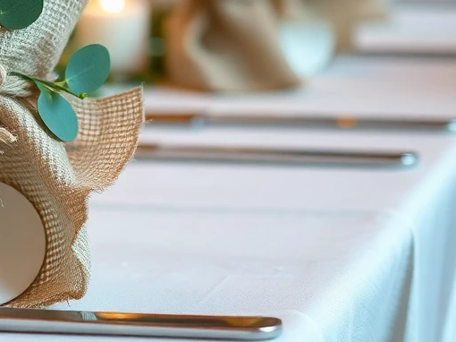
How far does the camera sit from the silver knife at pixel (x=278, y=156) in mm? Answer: Looks like 1158 mm.
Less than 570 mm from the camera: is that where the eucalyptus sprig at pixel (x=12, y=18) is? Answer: No.
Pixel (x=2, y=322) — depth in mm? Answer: Pixel (x=2, y=322) sits about 855 mm away.
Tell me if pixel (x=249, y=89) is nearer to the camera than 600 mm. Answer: No.
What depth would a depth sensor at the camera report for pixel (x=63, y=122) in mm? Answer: About 903 mm from the camera.
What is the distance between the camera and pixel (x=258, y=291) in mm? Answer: It's about 910 mm away.
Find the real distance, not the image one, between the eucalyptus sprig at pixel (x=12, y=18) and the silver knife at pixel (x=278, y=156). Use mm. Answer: Roughly 309 mm in a straight line.
